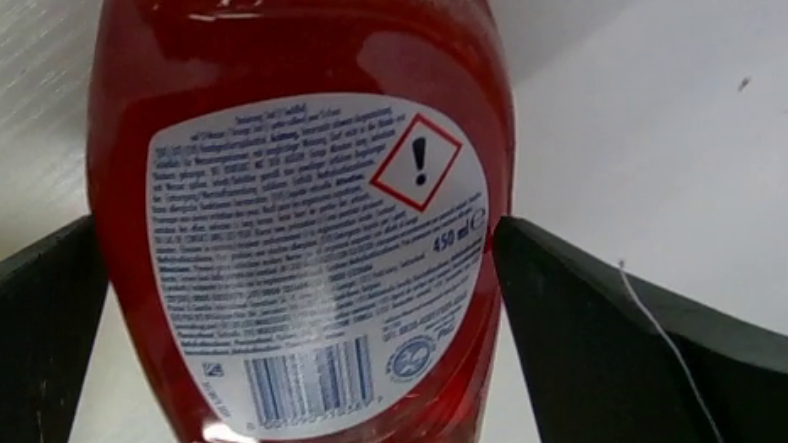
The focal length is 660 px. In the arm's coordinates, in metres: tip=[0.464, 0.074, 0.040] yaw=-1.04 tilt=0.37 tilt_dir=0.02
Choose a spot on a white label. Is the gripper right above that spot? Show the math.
White label: pixel (317, 220)
Spot straight below the gripper: (305, 236)
Gap right in the image ≈ -0.002 m
Gap up in the image ≈ 0.022 m
Image right, in the arm's axes = (cos(yaw), sin(yaw)) = (cos(-1.04), sin(-1.04)) = (0.506, -0.862)
Image up, in the arm's axes = (-sin(yaw), cos(yaw)) = (0.862, 0.506)
Move = gap right × image right + gap up × image up = -0.002 × (0.506, -0.862) + 0.022 × (0.862, 0.506) = (0.018, 0.013) m
New position = tip + move = (0.464, 0.074) + (0.018, 0.013) = (0.482, 0.087) m
Distance to move = √(0.018² + 0.013²) = 0.022 m
Lined up (within 0.02 m)? 0.022 ≥ 0.02, so no
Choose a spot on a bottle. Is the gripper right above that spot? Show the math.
Bottle: pixel (301, 158)
Spot straight below the gripper: (305, 236)
Gap right in the image ≈ -0.004 m
Gap up in the image ≈ 0.035 m
Image right, in the arm's axes = (cos(yaw), sin(yaw)) = (cos(-1.04), sin(-1.04)) = (0.506, -0.862)
Image up, in the arm's axes = (-sin(yaw), cos(yaw)) = (0.862, 0.506)
Move = gap right × image right + gap up × image up = -0.004 × (0.506, -0.862) + 0.035 × (0.862, 0.506) = (0.028, 0.021) m
New position = tip + move = (0.464, 0.074) + (0.028, 0.021) = (0.492, 0.095) m
Distance to move = √(0.028² + 0.021²) = 0.035 m
Lined up (within 0.02 m)? 0.035 ≥ 0.02, so no
